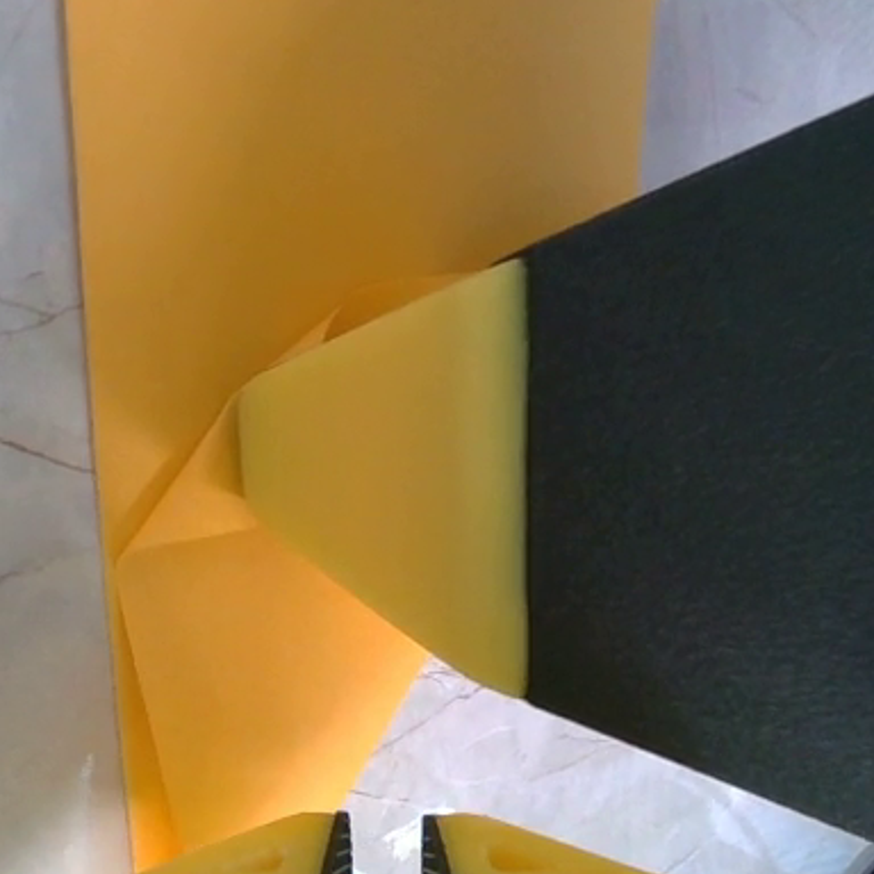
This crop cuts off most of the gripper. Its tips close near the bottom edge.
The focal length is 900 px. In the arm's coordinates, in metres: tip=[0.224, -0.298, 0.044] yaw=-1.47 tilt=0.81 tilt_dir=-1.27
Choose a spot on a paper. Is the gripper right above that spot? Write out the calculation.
Paper: pixel (297, 139)
Where the gripper would land: (232, 761)
Gap right in the image: about 0.012 m
Gap up in the image: about 0.072 m
Image right, in the arm's axes = (cos(yaw), sin(yaw)) = (cos(-1.47), sin(-1.47)) = (0.101, -0.995)
Image up, in the arm's axes = (-sin(yaw), cos(yaw)) = (0.995, 0.101)
Move = gap right * image right + gap up * image up = 0.012 * (0.101, -0.995) + 0.072 * (0.995, 0.101) = (0.073, -0.005) m
Target = tip + move = (0.224, -0.298) + (0.073, -0.005) = (0.297, -0.303) m
Distance to move = sqrt(0.073^2 + (-0.005)^2) = 0.073 m
Lined up (within 0.02 m)? 0.073 >= 0.02, so no
